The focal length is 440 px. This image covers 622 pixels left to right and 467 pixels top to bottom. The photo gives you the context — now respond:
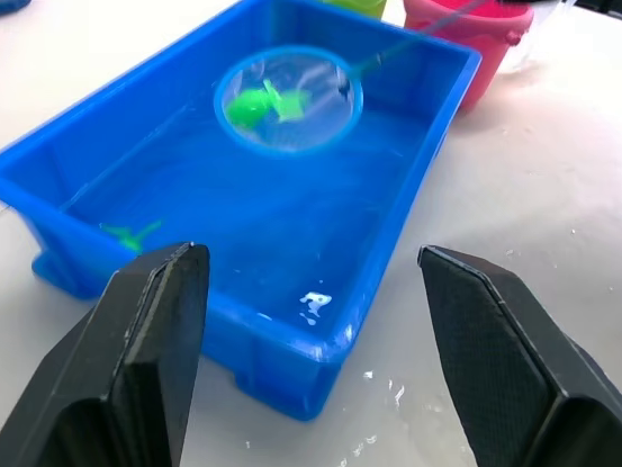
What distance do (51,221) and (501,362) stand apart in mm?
190

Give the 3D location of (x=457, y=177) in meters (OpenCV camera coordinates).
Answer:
(0.119, -0.046, 0.362)

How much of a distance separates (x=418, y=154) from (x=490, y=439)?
0.621ft

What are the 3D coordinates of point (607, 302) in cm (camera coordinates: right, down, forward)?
(20.4, 4.7, 30.3)

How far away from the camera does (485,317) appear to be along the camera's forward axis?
70mm

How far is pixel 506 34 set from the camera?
1.204ft

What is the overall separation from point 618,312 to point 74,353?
1.121ft

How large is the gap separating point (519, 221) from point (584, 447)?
12.40 inches

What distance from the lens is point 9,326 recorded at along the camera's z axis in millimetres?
219

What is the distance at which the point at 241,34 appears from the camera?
0.341 metres

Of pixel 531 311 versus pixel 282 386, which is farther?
pixel 282 386

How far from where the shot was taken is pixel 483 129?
1.347 feet

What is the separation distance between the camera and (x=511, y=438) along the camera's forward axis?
63mm

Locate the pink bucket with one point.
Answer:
[463, 25]

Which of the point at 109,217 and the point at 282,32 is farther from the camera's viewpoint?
the point at 282,32

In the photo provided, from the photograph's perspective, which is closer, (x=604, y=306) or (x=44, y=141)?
(x=44, y=141)

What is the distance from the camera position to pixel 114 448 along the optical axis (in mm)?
57

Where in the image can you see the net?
(288, 98)

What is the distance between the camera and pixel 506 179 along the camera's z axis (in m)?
0.373
